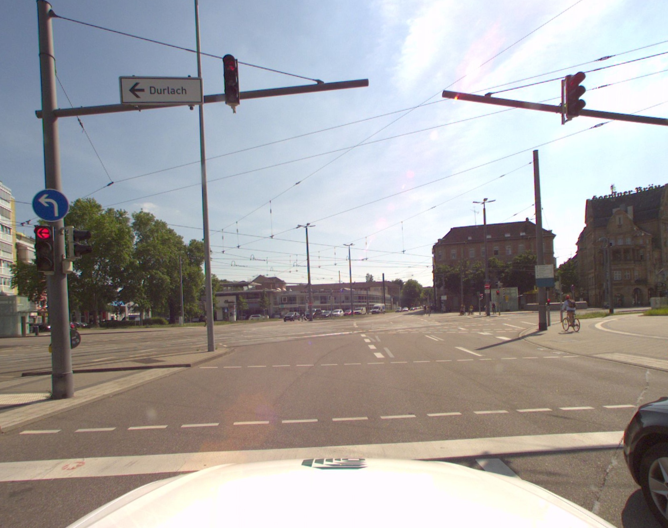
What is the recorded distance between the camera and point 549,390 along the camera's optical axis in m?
6.99

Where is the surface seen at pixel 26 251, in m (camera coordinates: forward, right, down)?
(67.93, -53.81, -1.93)

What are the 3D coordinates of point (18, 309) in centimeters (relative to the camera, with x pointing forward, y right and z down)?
(3977, -3288, 468)

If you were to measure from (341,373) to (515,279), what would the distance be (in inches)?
3047

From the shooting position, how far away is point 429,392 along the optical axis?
6916mm

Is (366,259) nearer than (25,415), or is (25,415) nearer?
(25,415)

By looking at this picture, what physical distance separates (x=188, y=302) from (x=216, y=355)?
66.1 metres

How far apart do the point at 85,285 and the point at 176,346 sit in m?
49.1

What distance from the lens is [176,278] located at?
66179 mm

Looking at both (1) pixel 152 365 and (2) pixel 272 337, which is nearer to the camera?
(1) pixel 152 365

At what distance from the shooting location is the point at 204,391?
7368 millimetres

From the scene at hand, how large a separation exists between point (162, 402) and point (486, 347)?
1238 centimetres

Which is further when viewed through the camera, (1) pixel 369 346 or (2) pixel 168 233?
(2) pixel 168 233

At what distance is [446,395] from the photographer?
21.5 ft

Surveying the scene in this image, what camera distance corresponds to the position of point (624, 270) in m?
79.4

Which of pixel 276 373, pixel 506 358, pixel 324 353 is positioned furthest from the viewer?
pixel 324 353

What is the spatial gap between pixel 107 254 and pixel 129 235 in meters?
9.32

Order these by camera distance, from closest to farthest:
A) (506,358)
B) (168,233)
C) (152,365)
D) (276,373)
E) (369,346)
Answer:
(276,373) < (152,365) < (506,358) < (369,346) < (168,233)

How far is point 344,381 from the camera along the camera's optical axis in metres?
8.26

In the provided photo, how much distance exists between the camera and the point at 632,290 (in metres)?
78.5

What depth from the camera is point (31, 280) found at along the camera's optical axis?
53.7 metres

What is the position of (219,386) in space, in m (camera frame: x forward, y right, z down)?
(7.82, -2.38, 2.52)

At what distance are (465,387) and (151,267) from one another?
247 ft
